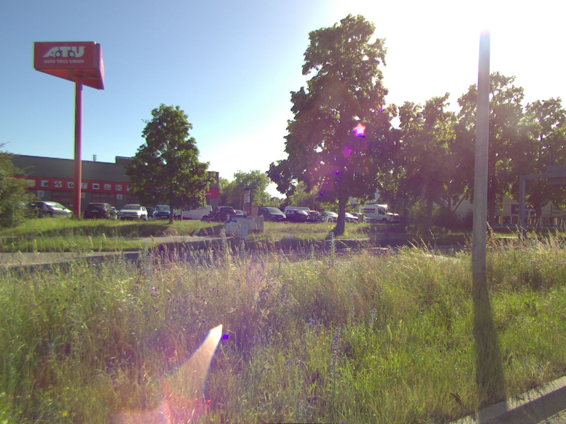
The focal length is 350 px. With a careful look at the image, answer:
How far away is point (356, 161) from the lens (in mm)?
25679

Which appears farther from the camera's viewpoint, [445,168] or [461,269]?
[445,168]

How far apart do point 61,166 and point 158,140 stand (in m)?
29.0

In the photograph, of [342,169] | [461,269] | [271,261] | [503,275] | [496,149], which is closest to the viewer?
[271,261]

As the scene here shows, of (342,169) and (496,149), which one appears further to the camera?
(496,149)

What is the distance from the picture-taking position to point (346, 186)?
26017 millimetres

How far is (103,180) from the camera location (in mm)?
50128

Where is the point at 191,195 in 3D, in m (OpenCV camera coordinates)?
(-7.07, -1.21, 27.48)

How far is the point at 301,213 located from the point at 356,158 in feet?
36.3

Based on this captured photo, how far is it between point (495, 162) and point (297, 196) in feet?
121

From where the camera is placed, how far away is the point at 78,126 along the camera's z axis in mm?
30431

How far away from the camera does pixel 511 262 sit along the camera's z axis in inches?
269

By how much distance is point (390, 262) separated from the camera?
6218 mm

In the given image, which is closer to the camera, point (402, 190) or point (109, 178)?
point (402, 190)

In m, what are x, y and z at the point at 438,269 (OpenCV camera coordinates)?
(2.57, 0.91, 5.58)

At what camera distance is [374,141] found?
2584 centimetres

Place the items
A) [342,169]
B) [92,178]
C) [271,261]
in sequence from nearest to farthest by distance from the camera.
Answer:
[271,261] < [342,169] < [92,178]

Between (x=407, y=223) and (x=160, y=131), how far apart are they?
26.6 metres

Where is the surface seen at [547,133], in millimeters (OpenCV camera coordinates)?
(32131, -9198, 40448)

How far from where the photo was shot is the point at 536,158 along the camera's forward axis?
39.5m

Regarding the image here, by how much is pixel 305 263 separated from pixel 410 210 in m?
43.4

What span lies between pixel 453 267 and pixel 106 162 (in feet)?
174

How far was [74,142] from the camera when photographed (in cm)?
3028
